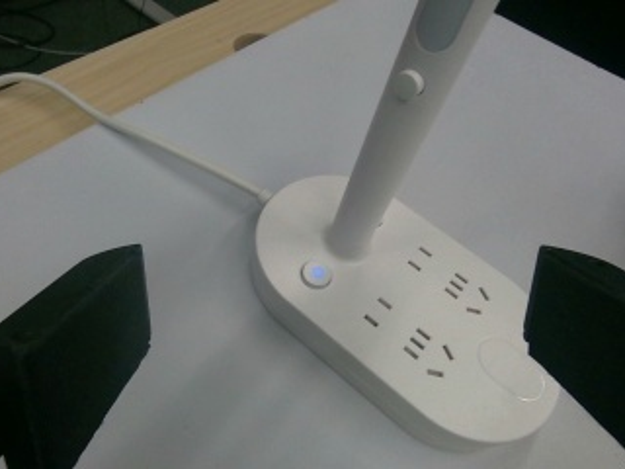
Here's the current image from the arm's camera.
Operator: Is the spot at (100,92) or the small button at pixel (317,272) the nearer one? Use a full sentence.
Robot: Of the spot at (100,92) and the small button at pixel (317,272), the one in front from the camera's view is the small button at pixel (317,272).
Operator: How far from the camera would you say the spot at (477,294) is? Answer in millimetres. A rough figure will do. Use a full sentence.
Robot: From the viewpoint of this photo, the spot at (477,294) is 235 mm away.
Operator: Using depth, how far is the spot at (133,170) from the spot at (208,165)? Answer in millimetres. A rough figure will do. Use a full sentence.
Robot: The Euclidean distance from the spot at (133,170) to the spot at (208,165) measures 52 mm.
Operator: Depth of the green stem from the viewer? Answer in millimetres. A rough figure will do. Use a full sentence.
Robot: No green stem in view, so I can't say.
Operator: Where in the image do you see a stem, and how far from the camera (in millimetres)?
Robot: (381,155), 170 mm
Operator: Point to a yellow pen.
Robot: I can't tell, because I don't see any yellow pen.
